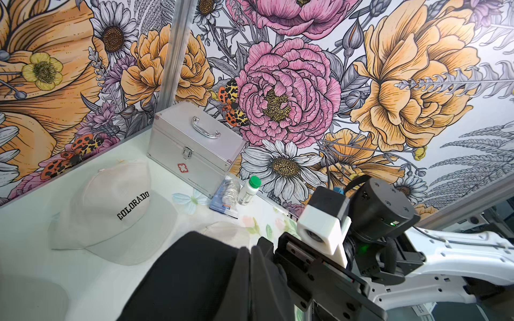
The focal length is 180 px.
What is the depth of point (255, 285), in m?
0.068
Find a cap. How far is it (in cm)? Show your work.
Location: (109, 221)
Endpoints: (81, 188), (151, 255)
Span in pixels = √((151 - 81)² + (255 - 188)²) = 97 px
Actual span ≈ 20.3 cm
Depth = focal length × actual span / span in pixels = 180 × 20.3 / 97 = 37.7 cm
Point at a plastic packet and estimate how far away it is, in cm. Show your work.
Location: (223, 202)
Endpoints: (223, 213), (236, 180)
Span in pixels = √((236 - 223)² + (213 - 180)²) = 35 px
Actual span ≈ 12.3 cm
Depth = focal length × actual span / span in pixels = 180 × 12.3 / 35 = 63.3 cm
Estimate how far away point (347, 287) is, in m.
0.178
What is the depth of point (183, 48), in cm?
59.3
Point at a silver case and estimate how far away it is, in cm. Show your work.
Location: (175, 138)
Endpoints: (154, 119), (229, 169)
Span in pixels = √((229 - 154)² + (169 - 119)²) = 90 px
Actual span ≈ 25.0 cm
Depth = focal length × actual span / span in pixels = 180 × 25.0 / 90 = 50.0 cm
